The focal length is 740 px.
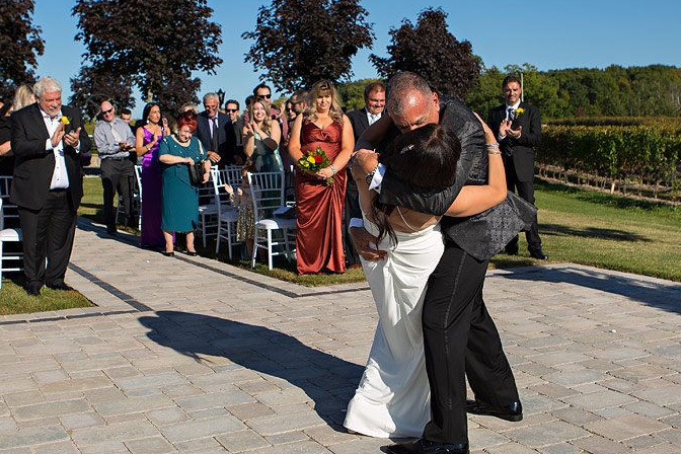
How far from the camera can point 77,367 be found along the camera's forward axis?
523 centimetres

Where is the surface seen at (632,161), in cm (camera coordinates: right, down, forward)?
(819, -186, 2105)

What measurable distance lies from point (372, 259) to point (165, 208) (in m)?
6.65

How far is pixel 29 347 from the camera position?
5.72 meters

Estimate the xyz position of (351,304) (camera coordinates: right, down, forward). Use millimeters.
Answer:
(97, 744, 7260)

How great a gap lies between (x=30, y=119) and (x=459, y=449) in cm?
519

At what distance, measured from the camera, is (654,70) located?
5878 cm

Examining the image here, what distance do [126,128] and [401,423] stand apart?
33.3 ft

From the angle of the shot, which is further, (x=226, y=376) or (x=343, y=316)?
(x=343, y=316)

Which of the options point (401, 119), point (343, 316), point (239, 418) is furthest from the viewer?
point (343, 316)

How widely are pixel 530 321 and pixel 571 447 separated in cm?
262

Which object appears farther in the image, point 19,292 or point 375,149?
point 19,292

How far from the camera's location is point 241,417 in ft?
14.4

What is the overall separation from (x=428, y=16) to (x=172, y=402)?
80.3 ft

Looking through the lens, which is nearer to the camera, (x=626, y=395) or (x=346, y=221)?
(x=626, y=395)

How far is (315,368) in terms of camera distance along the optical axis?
5278 mm

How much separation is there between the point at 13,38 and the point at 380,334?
24.7m

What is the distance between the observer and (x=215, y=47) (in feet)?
62.4

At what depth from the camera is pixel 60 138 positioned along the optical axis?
7.00 m

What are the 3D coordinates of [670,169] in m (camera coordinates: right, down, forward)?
(8.60, -1.52, 19.65)

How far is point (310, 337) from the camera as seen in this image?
19.9ft

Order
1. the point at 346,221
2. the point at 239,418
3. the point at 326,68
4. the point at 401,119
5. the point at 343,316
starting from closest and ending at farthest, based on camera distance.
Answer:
the point at 401,119
the point at 239,418
the point at 343,316
the point at 346,221
the point at 326,68

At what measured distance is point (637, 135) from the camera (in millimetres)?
20612
